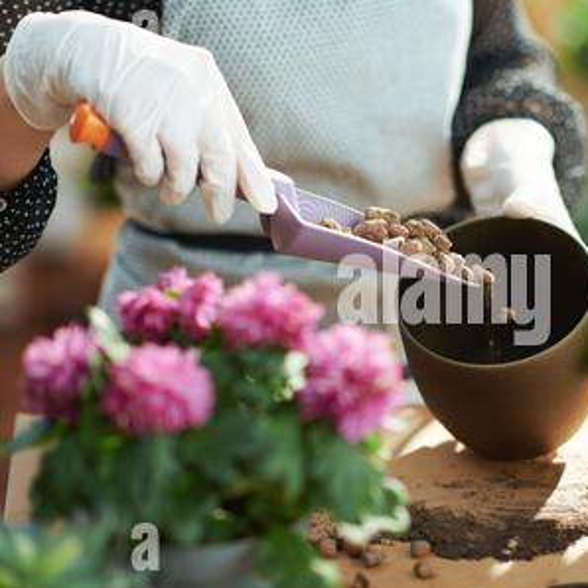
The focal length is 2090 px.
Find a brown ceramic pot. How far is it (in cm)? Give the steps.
Pixel: (521, 371)
Edges: (486, 456), (551, 225)
Size in the image = √((551 − 486)² + (456 − 225)²) = 240 px
Actual size ≈ 15.7 cm
Distance = focal length × actual size / size in the image = 2090 × 15.7 / 240 = 136.7 cm
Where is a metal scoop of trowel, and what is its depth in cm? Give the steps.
Pixel: (287, 218)
Edges: (73, 123), (472, 285)
Size in the image = √((472 − 73)² + (285 − 123)²) = 431 px
Actual size ≈ 28.2 cm
Distance = focal length × actual size / size in the image = 2090 × 28.2 / 431 = 136.7 cm
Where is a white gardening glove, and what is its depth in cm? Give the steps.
Pixel: (514, 172)
Edges: (478, 129), (575, 235)
Size in the image = √((575 − 478)² + (235 − 129)²) = 144 px
Actual size ≈ 11.3 cm
Distance = focal length × actual size / size in the image = 2090 × 11.3 / 144 = 164.0 cm
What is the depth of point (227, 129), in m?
1.35
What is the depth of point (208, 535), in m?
1.09
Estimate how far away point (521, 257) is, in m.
1.44
